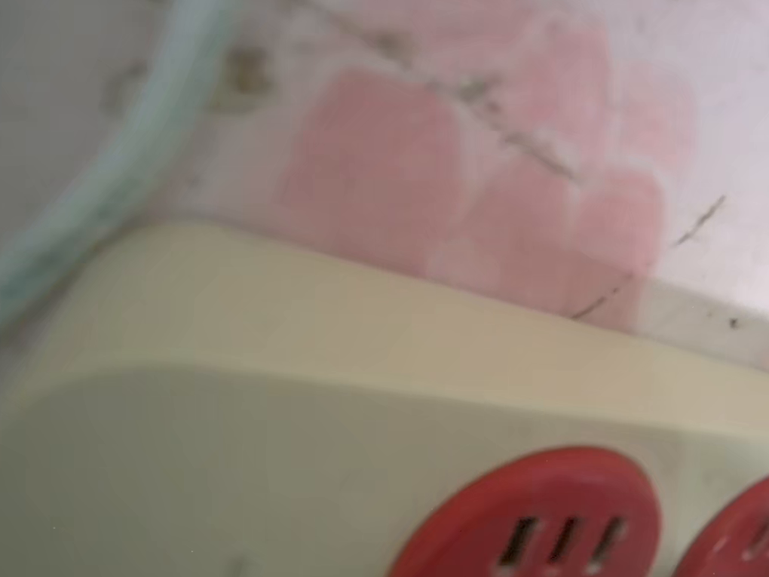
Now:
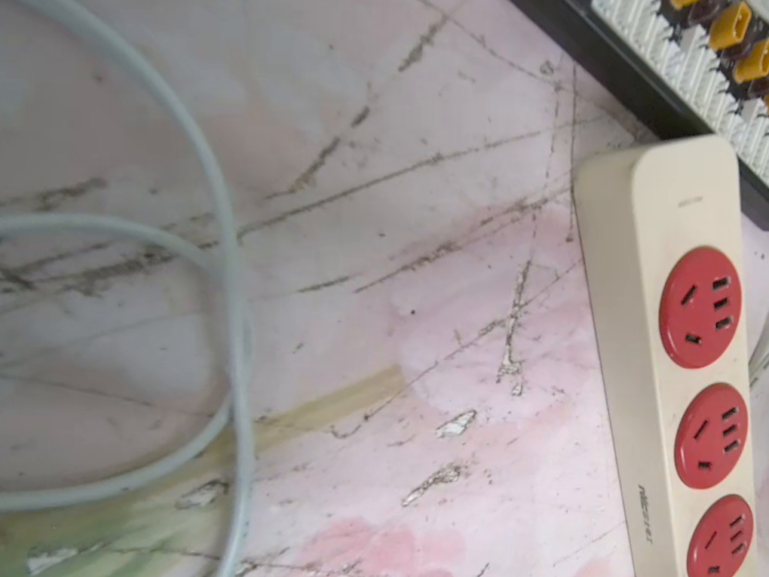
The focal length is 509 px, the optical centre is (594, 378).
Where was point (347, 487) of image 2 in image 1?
out of view
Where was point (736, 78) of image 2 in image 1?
out of view
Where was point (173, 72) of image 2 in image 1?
out of view
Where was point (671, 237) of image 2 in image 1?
out of view
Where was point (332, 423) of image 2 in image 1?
out of view
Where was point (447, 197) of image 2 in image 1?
out of view
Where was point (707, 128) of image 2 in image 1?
out of view
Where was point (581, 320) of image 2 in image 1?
out of view
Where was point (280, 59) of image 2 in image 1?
out of view
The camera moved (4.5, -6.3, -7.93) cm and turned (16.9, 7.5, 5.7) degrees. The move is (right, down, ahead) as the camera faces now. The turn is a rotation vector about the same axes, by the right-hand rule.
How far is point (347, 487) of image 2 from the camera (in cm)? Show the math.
Match in image 1: out of view, so can't triangulate
Depth by eye ~ 14.1 cm
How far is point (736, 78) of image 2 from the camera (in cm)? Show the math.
Match in image 1: out of view, so can't triangulate
Depth by eye ~ 17.3 cm
